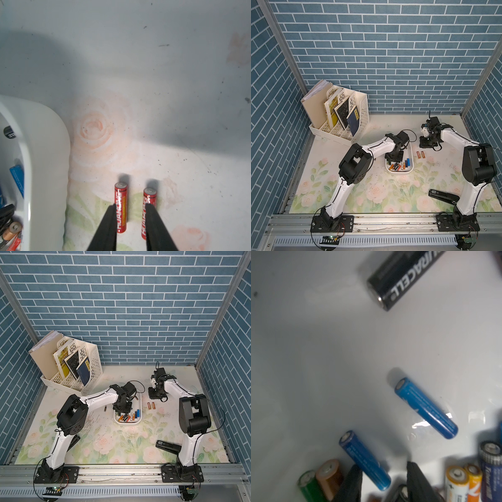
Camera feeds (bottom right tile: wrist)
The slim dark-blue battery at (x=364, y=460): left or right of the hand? left
